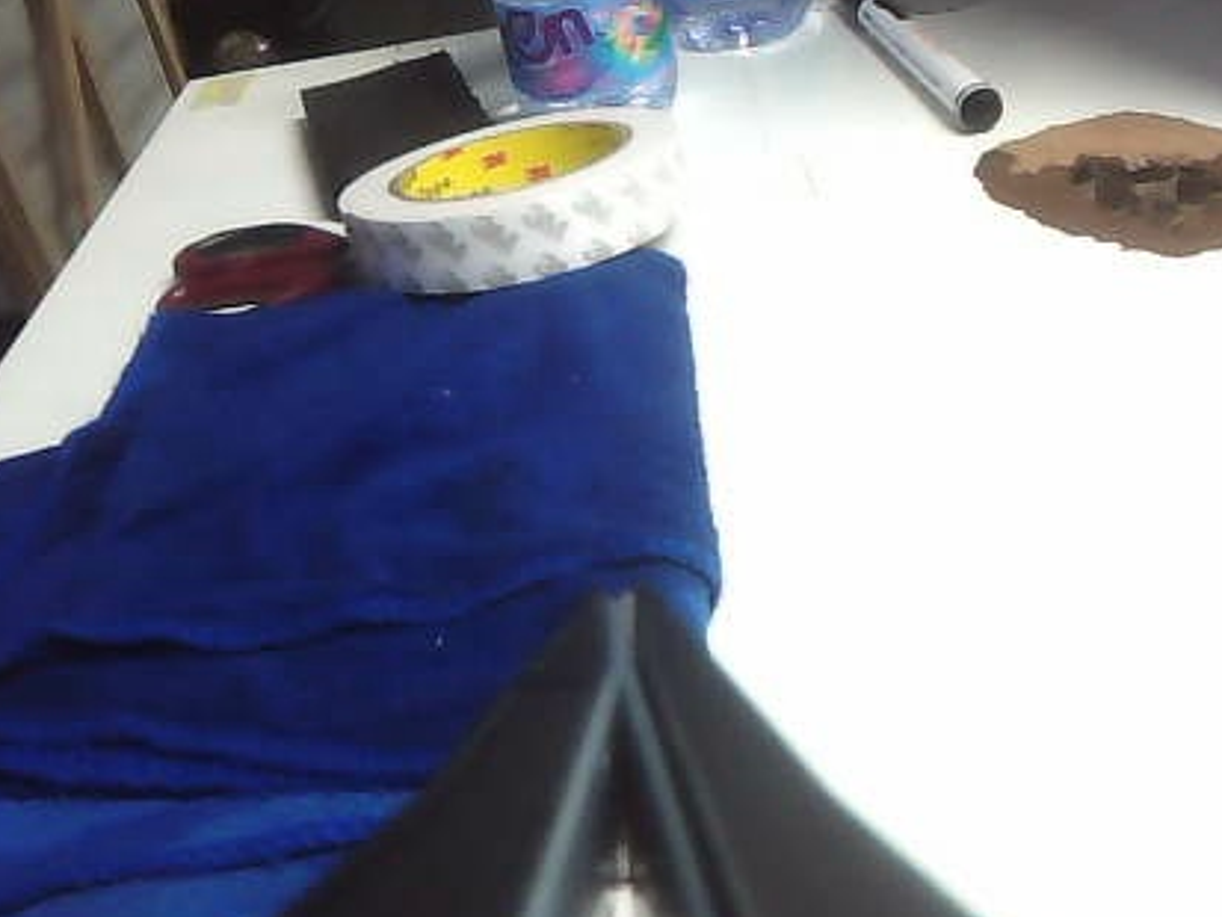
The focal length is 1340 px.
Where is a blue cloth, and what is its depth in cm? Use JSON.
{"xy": [187, 643], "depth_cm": 32.9}
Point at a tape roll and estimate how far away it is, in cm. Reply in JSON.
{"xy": [548, 193], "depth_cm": 41.4}
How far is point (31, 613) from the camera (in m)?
0.345
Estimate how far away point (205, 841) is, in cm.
29.8
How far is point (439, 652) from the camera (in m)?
0.313
